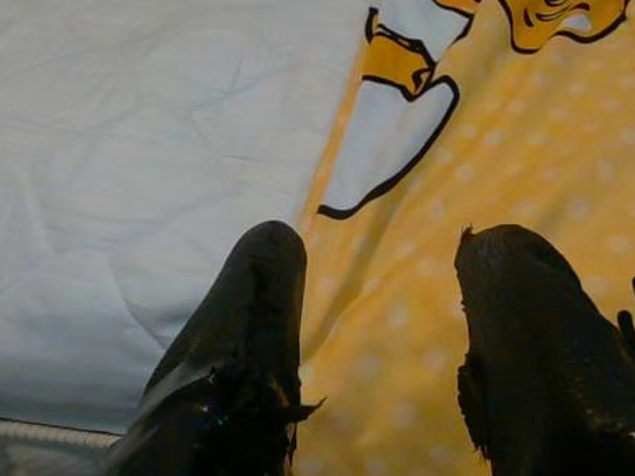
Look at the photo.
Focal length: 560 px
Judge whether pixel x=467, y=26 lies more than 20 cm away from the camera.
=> yep
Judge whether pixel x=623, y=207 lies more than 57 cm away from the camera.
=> nope
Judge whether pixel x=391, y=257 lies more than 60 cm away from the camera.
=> nope
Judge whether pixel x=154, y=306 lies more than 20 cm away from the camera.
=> yep
